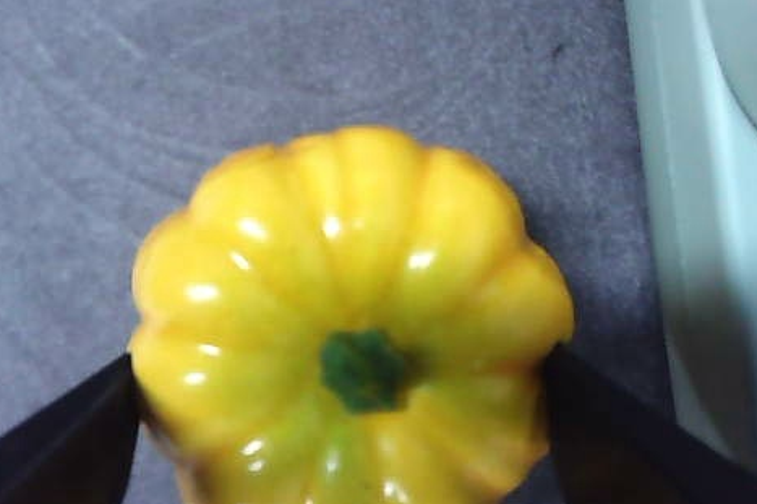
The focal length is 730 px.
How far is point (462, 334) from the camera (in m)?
0.11
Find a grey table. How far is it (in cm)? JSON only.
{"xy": [294, 8], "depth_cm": 16.3}
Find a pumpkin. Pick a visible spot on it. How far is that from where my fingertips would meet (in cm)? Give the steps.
Where the fingertips would meet: pixel (344, 377), depth ≈ 12.3 cm
Pumpkin: pixel (349, 341), depth ≈ 10.9 cm
Ahead = object depth − fingertip depth = 10.9 − 12.3 = -1.4 cm
Right of the fingertips ≈ 0.1 cm
Down from the fingertips ≈ -0.9 cm
Distance = √(ahead² + right² + down²) = √((-1.4)² + 0.1² + (-0.9)²) = 1.7 cm
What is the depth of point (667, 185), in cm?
13.2
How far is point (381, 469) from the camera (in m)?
0.11
